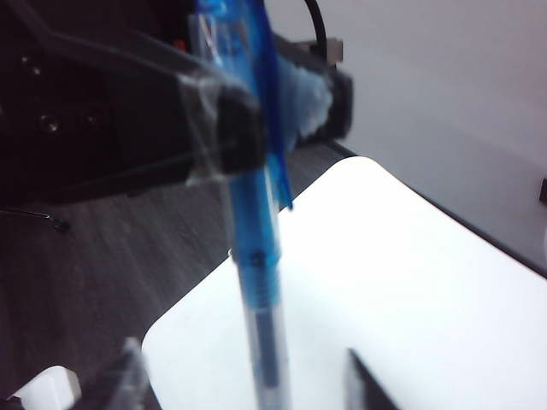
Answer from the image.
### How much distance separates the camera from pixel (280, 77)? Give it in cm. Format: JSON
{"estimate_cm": 8.2}

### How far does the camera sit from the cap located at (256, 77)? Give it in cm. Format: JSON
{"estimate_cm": 8.1}

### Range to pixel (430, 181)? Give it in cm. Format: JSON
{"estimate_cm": 125.1}

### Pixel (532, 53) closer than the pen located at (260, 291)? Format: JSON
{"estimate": false}

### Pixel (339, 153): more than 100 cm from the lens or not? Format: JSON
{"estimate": true}

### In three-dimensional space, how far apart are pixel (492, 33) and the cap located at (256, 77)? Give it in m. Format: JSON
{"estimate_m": 0.834}

